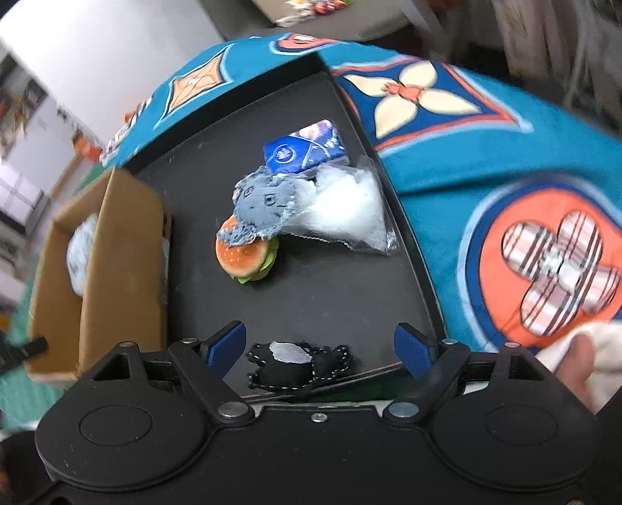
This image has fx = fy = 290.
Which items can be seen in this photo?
A tray holds a toy burger, a blue packet, a grey-blue fabric item, a clear bag of white fluff and a black stitched fabric piece, with an open cardboard box beside it on a flower-patterned cloth.

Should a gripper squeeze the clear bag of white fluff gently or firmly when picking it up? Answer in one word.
Gently

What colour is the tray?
Black

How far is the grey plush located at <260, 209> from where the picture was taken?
19.6 cm

